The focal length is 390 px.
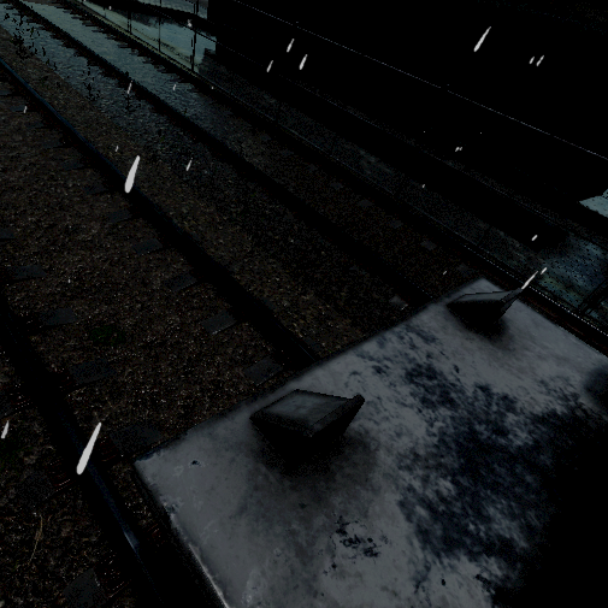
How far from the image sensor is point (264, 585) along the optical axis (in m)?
1.10

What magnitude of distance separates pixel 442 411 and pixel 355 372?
1.49 feet

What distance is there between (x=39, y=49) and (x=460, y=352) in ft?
41.7

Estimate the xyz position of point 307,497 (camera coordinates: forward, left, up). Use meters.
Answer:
(1.35, -0.01, -0.70)

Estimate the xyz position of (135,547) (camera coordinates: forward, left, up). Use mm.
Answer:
(2074, 979, -1411)

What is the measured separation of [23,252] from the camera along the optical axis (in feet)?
13.2

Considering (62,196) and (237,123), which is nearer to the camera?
(62,196)

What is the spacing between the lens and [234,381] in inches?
138

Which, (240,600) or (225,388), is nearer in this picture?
(240,600)

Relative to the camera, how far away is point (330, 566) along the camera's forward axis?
3.93 feet

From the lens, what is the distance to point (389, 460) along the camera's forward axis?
158cm

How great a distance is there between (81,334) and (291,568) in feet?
10.1

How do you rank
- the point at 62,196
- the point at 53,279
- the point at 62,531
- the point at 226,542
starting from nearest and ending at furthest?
the point at 226,542 → the point at 62,531 → the point at 53,279 → the point at 62,196

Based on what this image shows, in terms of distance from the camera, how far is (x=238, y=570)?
1110 mm

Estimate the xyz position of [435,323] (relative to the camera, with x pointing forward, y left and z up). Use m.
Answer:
(2.47, -0.81, -0.13)

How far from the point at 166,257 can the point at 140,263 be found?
0.34 meters

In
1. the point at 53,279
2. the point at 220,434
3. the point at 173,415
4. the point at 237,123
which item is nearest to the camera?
the point at 220,434

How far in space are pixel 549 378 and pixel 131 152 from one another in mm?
6993

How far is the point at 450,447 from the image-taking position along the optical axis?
68.2 inches

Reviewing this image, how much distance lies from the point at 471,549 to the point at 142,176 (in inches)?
251

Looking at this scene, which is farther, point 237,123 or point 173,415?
point 237,123

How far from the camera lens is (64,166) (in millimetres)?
5613

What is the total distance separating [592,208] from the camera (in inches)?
488
